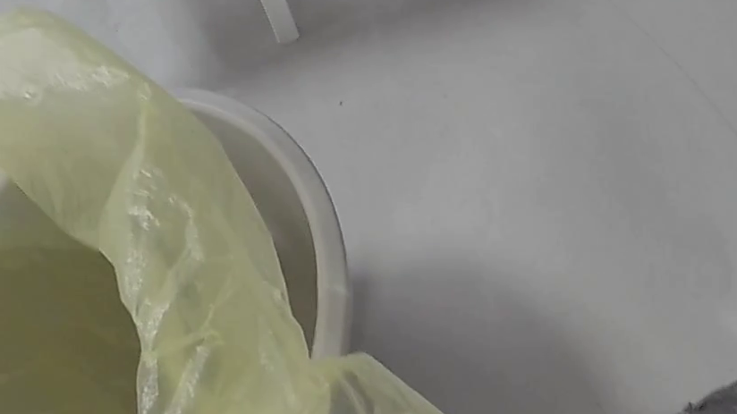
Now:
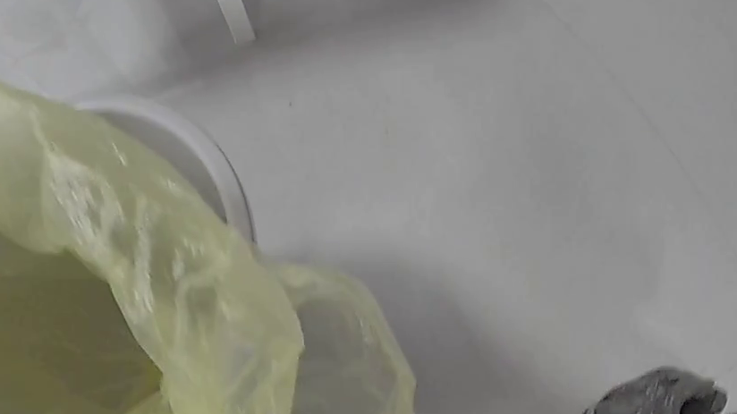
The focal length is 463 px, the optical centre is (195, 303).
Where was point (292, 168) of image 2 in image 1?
[347, 169]
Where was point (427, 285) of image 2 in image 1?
[498, 289]
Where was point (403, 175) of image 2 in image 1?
[466, 172]
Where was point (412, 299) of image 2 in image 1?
[483, 304]
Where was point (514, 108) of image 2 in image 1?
[575, 98]
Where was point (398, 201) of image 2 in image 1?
[462, 200]
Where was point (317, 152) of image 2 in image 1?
[372, 151]
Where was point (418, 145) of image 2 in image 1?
[478, 140]
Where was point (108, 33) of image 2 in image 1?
[143, 39]
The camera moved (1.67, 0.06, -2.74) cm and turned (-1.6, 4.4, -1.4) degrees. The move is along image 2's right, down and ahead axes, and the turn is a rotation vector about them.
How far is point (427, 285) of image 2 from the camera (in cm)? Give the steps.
In image 1: (498, 289)
Lens distortion: too large to triangulate
Estimated depth: about 38.0 cm
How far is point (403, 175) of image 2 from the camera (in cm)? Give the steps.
In image 1: (466, 172)
Lens distortion: too large to triangulate
Estimated depth: about 41.0 cm
